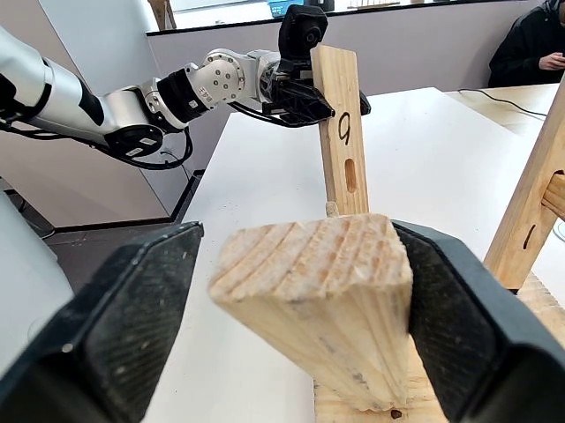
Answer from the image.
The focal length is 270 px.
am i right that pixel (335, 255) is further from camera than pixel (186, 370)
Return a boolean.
False
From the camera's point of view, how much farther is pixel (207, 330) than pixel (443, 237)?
0.23m
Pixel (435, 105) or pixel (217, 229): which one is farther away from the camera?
Pixel (435, 105)
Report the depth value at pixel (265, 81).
0.33m
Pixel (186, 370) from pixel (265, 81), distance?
0.33m
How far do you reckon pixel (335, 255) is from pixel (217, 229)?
0.40m
